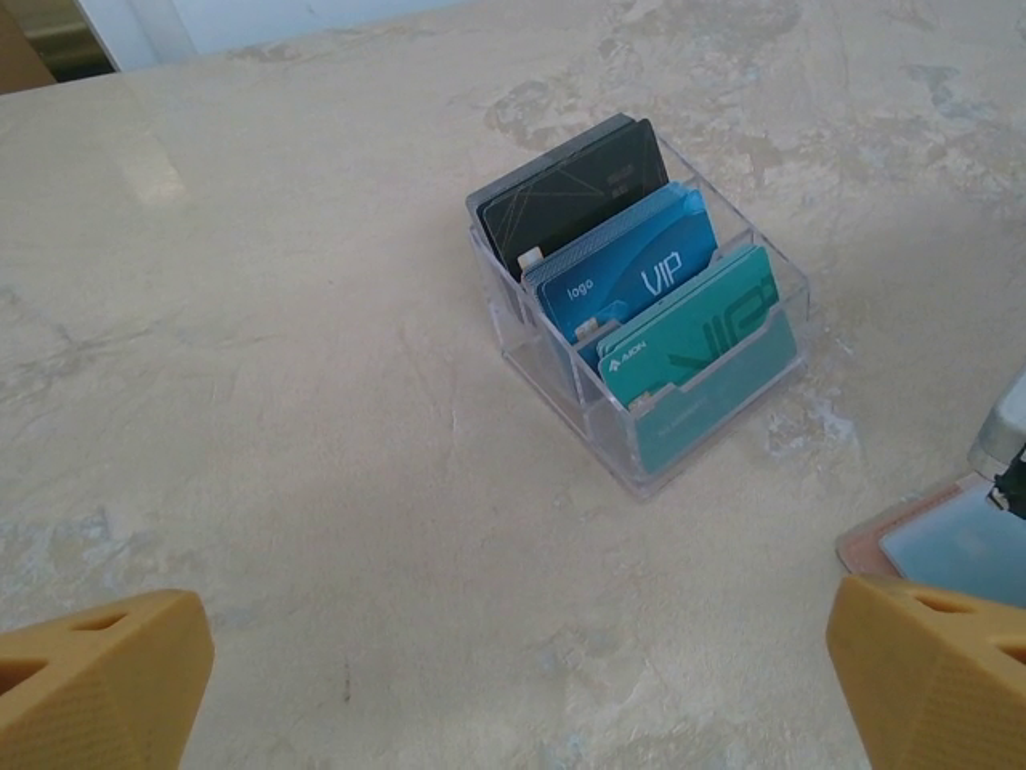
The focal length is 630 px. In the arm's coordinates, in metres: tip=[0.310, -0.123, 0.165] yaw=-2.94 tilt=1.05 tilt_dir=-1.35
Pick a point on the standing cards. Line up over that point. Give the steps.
Standing cards: pixel (634, 265)
Where the gripper would land: (523, 717)
Error right in the image: about 0.047 m
Error up in the image: about 0.159 m
Image right, in the arm's axes = (cos(yaw), sin(yaw)) = (cos(-2.94), sin(-2.94)) = (-0.980, -0.200)
Image up, in the arm's axes = (-sin(yaw), cos(yaw)) = (0.200, -0.980)
Move = error right * image right + error up * image up = 0.047 * (-0.980, -0.200) + 0.159 * (0.200, -0.980) = (-0.014, -0.165) m
Goal = tip + move = (0.310, -0.123) + (-0.014, -0.165) = (0.296, -0.288) m
Distance to move = sqrt((-0.014)^2 + (-0.165)^2) = 0.166 m
Lined up before the move (within 0.02 m)? 0.166 >= 0.02, so no
